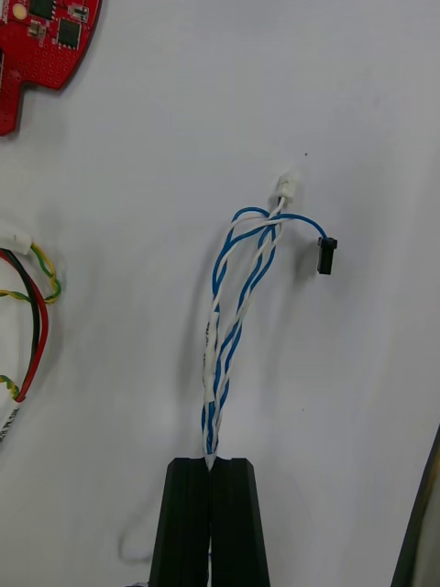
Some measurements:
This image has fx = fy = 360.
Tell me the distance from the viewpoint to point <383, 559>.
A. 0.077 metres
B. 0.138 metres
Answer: B.
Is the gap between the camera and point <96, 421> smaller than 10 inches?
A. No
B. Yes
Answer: B.
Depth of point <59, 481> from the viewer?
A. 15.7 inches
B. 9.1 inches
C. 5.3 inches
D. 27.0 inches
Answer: C.
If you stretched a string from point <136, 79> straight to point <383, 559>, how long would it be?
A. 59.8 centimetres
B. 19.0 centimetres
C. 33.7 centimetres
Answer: B.
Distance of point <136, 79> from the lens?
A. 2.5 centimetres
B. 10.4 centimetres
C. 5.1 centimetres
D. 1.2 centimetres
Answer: B.
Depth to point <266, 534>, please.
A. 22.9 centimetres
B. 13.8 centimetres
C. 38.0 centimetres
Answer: B.
